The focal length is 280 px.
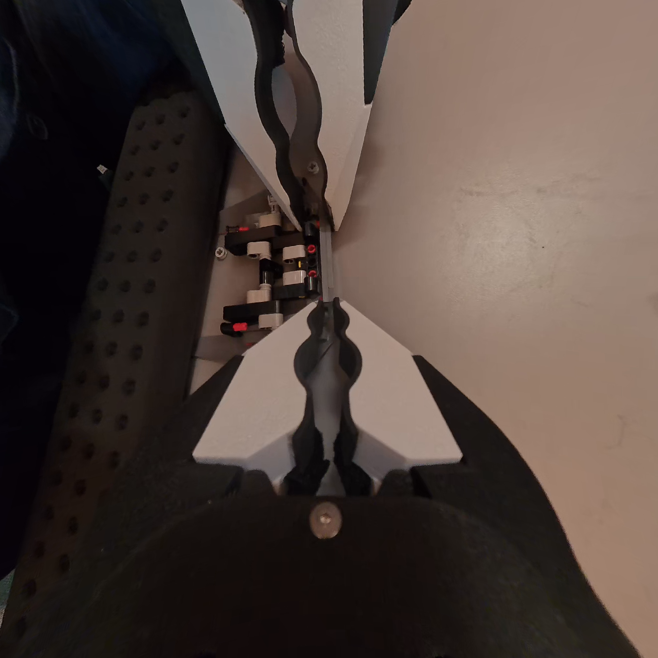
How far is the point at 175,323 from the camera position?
0.588 ft

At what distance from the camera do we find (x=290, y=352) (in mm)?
96

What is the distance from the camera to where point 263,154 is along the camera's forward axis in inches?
5.30

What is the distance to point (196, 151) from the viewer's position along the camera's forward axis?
191 millimetres

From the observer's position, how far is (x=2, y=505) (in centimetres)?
17.3

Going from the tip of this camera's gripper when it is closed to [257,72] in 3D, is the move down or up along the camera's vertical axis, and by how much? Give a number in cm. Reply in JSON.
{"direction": "up", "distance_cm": 8.9}

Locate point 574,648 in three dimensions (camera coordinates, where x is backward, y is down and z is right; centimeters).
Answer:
(-3.7, 4.3, 3.3)

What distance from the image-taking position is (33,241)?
0.175m

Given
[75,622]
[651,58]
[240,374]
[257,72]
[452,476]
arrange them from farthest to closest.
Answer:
[651,58] → [257,72] → [240,374] → [452,476] → [75,622]

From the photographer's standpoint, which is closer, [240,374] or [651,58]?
[240,374]

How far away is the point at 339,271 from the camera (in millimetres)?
171

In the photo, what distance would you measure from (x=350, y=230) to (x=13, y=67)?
0.199 meters

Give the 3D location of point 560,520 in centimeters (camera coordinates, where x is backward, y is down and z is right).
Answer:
(-12.2, 8.4, 10.2)

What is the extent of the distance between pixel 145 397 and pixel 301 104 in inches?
8.91

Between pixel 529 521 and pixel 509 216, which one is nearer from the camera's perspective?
pixel 529 521

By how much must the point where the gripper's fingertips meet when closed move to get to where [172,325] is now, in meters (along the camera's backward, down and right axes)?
(-0.026, 0.013, -0.102)

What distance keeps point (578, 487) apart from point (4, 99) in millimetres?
339

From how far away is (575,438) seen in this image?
0.125 m

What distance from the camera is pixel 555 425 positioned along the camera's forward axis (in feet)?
0.420

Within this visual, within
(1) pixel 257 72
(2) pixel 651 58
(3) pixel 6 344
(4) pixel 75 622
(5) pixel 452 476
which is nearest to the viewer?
(4) pixel 75 622

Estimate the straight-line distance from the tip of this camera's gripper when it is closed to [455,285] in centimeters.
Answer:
6.9

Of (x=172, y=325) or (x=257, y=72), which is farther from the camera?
(x=172, y=325)

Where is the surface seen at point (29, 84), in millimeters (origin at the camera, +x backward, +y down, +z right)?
(-156, -138, -169)

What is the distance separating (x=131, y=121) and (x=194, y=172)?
0.299 feet

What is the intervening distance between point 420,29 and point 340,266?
17.0 centimetres

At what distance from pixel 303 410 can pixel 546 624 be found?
0.056 metres

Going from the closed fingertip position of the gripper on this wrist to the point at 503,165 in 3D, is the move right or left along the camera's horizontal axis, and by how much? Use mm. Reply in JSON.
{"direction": "right", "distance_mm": 97}
